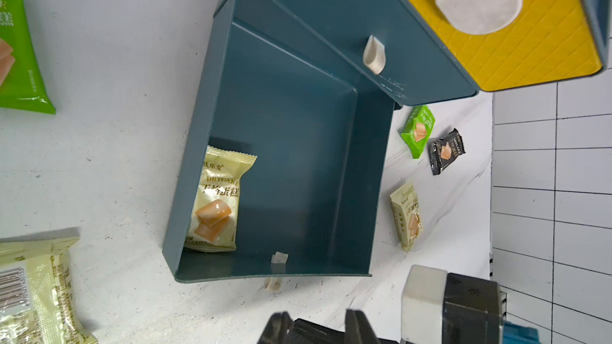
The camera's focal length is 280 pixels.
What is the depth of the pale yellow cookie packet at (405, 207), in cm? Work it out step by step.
Actual size ~ 8.9 cm
Endpoints: (401, 186), (413, 244)
Apparent size = sqrt((413 - 401)**2 + (244 - 186)**2) = 59 px
Distance from the camera = focal length * actual size / apparent size = 280 * 8.9 / 59 = 42.2 cm
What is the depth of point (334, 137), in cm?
33.3
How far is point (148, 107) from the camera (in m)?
0.22
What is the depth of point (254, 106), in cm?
26.9
